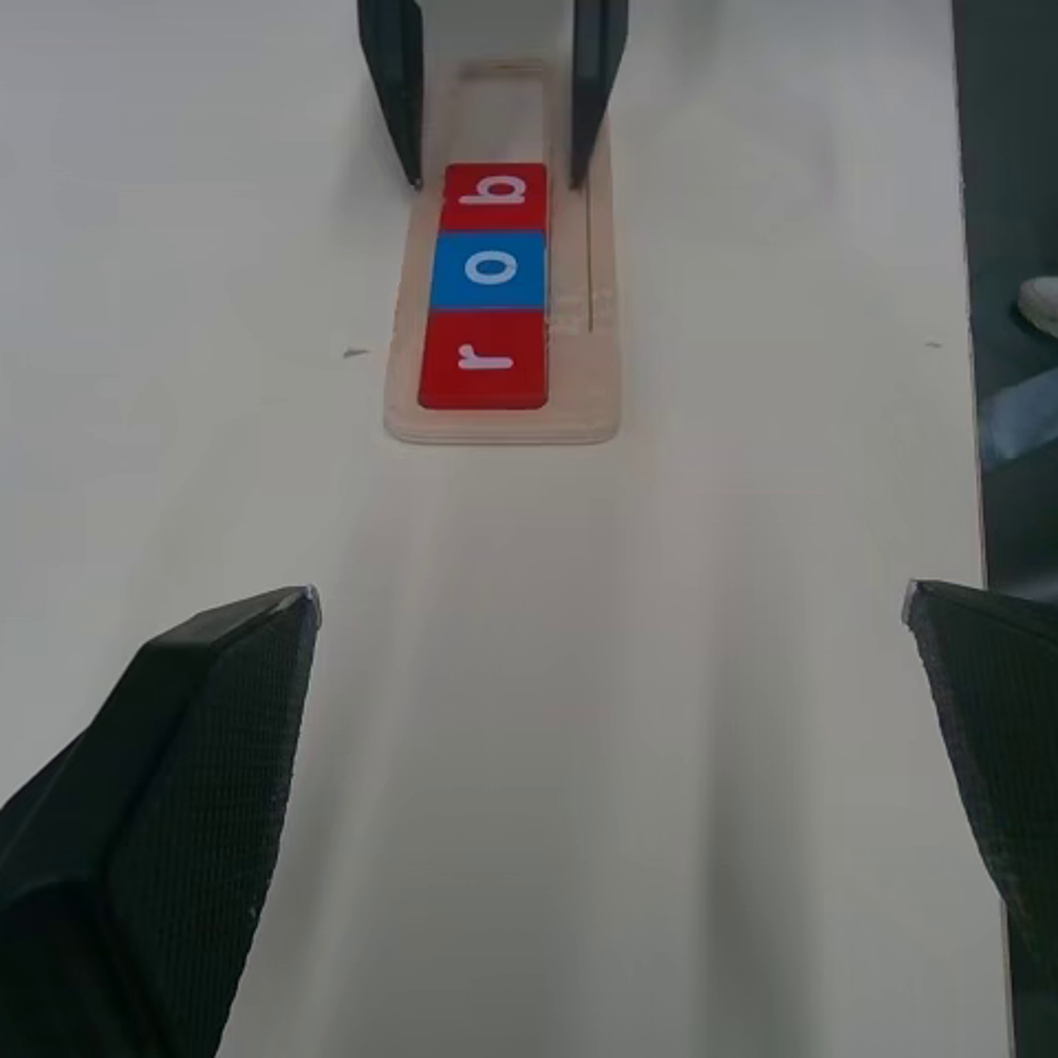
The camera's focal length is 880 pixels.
**Question:** Estimate the distance between the camera and the red tile at (486,358). Tell me briefly.
**Answer:** About 23.1 centimetres from the camera.

**Question:** Looking at the red tile at (486,358), how wide is it? Tell me briefly.
**Answer:** The red tile at (486,358): about 3.2 centimetres.

**Question:** What's the minimum gripper opening that fits around the blue block? Tell me briefly.
**Answer:** It measures about 3.2 centimetres.

**Question:** How much is the distance from the red tile at (486,358) to the blue block at (486,270)? Tell me briefly.
**Answer:** Straight line: 3.3 centimetres.

